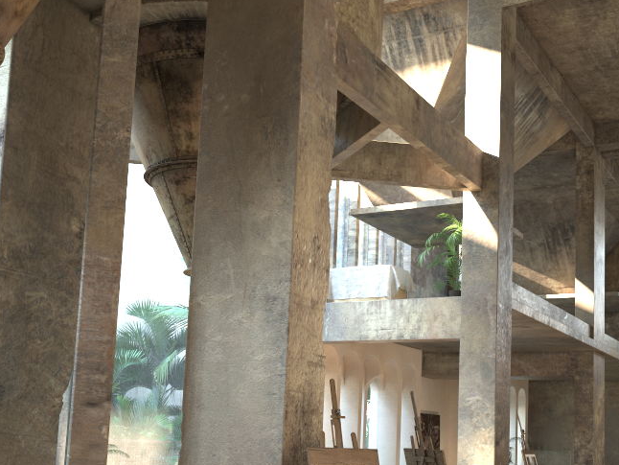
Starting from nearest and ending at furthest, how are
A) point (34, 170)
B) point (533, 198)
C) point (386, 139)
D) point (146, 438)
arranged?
point (34, 170) → point (386, 139) → point (533, 198) → point (146, 438)

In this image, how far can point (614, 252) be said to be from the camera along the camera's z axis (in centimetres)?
2860

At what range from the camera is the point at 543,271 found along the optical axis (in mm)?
26740

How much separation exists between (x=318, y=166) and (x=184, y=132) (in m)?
3.34

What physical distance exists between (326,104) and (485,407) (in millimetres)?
6911

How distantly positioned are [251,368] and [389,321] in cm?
775

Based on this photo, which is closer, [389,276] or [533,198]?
[389,276]

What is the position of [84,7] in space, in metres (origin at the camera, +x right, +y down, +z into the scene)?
(-2.60, -2.58, 10.23)

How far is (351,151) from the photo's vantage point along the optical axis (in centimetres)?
1228

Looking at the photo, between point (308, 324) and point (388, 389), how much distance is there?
13.0 meters

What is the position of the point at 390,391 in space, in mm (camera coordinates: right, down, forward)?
(1922, 3770, 19675)

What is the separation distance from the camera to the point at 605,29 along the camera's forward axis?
52.8ft

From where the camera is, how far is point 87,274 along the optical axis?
23.9 feet

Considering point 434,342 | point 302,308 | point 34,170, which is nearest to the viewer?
point 302,308

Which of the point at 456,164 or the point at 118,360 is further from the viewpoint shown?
the point at 118,360

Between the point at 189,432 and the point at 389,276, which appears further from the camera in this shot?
the point at 389,276

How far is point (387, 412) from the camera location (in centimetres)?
1958

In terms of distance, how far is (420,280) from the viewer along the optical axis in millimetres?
22163

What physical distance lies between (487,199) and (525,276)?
14.2 metres

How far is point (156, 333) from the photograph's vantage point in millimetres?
53619

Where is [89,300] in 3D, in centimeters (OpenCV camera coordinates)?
(-188, 59, 724)

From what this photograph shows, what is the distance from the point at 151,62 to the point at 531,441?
22.5m

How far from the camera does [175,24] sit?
33.4 feet
